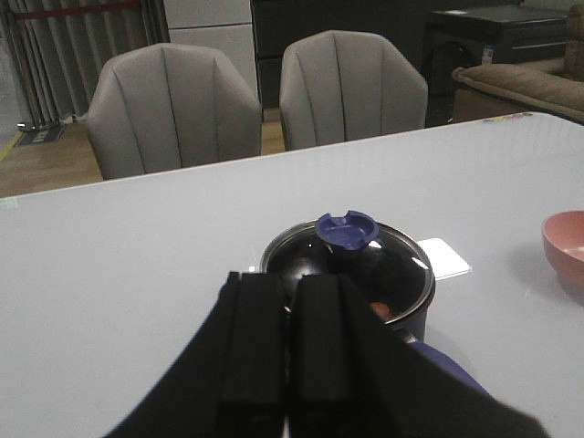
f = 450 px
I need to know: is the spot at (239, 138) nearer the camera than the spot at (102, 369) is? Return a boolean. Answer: false
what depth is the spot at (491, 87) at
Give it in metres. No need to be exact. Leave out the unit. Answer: 1.77
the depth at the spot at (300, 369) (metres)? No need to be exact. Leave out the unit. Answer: 0.09
